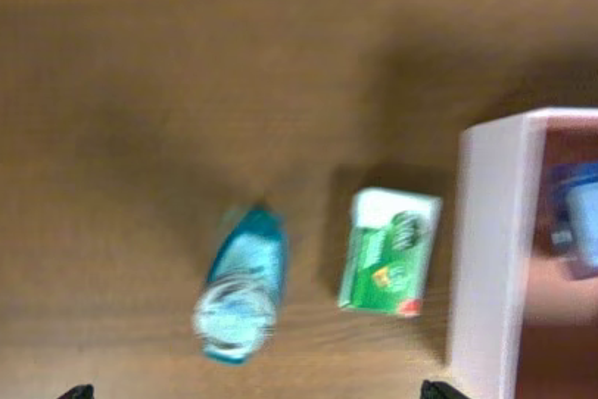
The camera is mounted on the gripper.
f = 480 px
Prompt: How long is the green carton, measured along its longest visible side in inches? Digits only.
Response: 3.5

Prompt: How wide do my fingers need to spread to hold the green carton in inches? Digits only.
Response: 2.3

